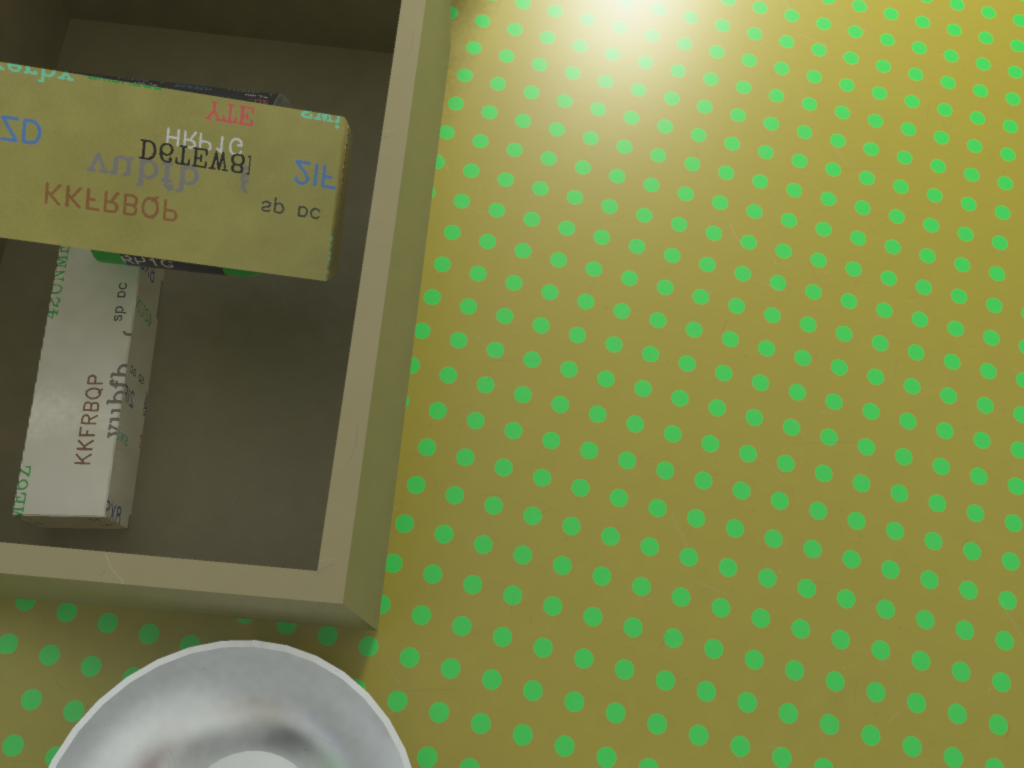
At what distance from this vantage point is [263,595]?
0.338 metres

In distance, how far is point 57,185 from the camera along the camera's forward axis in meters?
0.395

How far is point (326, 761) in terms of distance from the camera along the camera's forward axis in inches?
18.59

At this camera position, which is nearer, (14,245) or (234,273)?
(234,273)

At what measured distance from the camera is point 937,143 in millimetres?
621

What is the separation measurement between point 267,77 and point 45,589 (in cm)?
35.4

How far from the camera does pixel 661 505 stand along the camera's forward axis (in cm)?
53.1

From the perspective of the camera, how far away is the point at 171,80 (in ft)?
1.953

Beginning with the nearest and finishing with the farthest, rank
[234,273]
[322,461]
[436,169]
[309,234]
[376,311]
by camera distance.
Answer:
1. [376,311]
2. [309,234]
3. [234,273]
4. [322,461]
5. [436,169]

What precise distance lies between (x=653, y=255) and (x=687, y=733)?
282 mm

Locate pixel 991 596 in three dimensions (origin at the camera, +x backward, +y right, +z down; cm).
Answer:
(-52.7, 27.4, 12.1)

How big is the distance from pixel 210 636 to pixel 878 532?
37.9cm

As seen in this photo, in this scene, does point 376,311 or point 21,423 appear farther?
point 21,423

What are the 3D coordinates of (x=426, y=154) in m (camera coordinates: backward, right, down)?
(-0.512, -0.047, -0.127)

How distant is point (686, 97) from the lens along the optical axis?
0.620 m

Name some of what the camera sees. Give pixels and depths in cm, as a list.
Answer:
- box (90, 395): 48.8 cm

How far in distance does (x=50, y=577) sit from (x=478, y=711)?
239 mm

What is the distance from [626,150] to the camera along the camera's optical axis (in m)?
0.604
